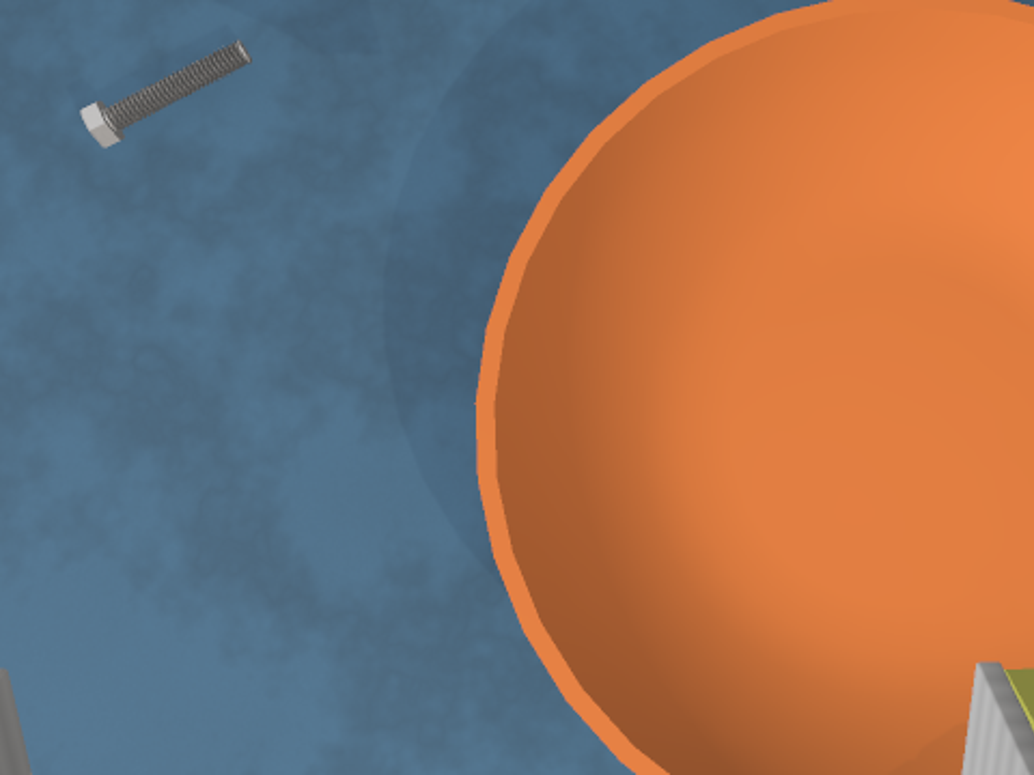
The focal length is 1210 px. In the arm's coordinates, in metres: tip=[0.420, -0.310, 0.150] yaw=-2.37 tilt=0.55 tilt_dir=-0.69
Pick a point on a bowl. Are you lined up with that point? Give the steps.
Bowl: pixel (916, 399)
Where the gripper would land: (603, 655)
Gap right in the picture ≈ 0.053 m
Gap up in the picture ≈ 0.043 m
Picture right, in the arm's axes = (cos(yaw), sin(yaw)) = (cos(-2.37), sin(-2.37)) = (-0.717, -0.697)
Picture up, in the arm's axes = (-sin(yaw), cos(yaw)) = (0.697, -0.717)
Move = gap right · picture right + gap up · picture up = 0.053 · (-0.717, -0.697) + 0.043 · (0.697, -0.717) = (-0.008, -0.068) m
Goal = tip + move = (0.420, -0.310) + (-0.008, -0.068) = (0.412, -0.378) m
Length of the move = √((-0.008)² + (-0.068)²) = 0.068 m
Lined up (within 0.02 m)? 0.068 ≥ 0.02, so no
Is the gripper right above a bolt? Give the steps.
Bolt: pixel (160, 93)
Where the gripper would land: (603, 655)
Gap right in the picture ≈ -0.083 m
Gap up in the picture ≈ 0.102 m
Picture right, in the arm's axes = (cos(yaw), sin(yaw)) = (cos(-2.37), sin(-2.37)) = (-0.717, -0.697)
Picture up, in the arm's axes = (-sin(yaw), cos(yaw)) = (0.697, -0.717)
Move = gap right · picture right + gap up · picture up = -0.083 · (-0.717, -0.697) + 0.102 · (0.697, -0.717) = (0.131, -0.015) m
Goal = tip + move = (0.420, -0.310) + (0.131, -0.015) = (0.551, -0.325) m
Length of the move = √(0.131² + (-0.015)²) = 0.132 m
Lined up (within 0.02 m)? 0.132 ≥ 0.02, so no
